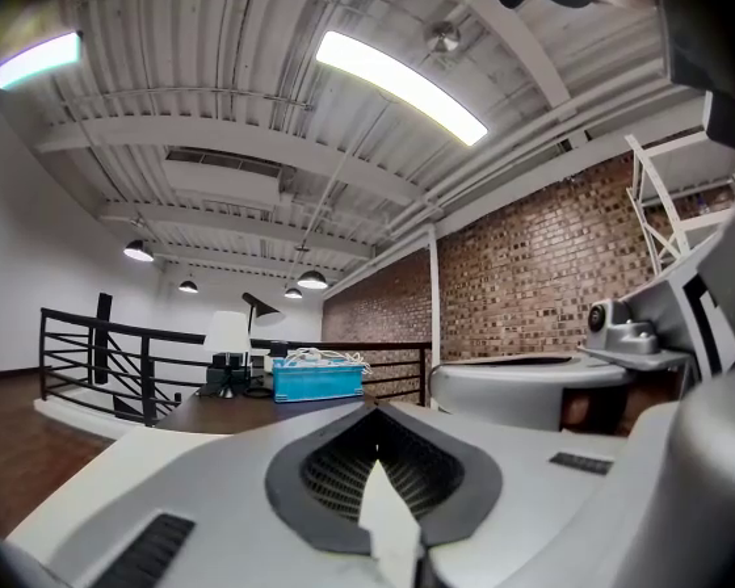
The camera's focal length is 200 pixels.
Input: Camera-to-point (398, 179) range?
A. 2.11 meters
B. 4.55 meters
Output: A.
Input: What is the distance between the camera and point (391, 206)?
A. 4.48 meters
B. 2.68 meters
Output: B.
Input: what is distance between point (398, 179) and point (391, 206)
A. 1.00 meters
B. 0.34 meters
C. 0.20 meters
D. 0.58 meters
Output: D.
Input: Tell me how far into the scene point (432, 208) sits, measured from the camera.
A. 3.09 meters
B. 4.53 meters
C. 2.11 meters
D. 1.44 meters
Output: C.
Input: Looking at this photo, what's the depth of point (213, 226)?
A. 1.32 meters
B. 2.57 meters
C. 5.00 meters
D. 0.68 meters
Output: B.
Input: Camera distance of point (215, 166)?
A. 0.70 meters
B. 0.32 meters
C. 1.50 meters
Output: C.
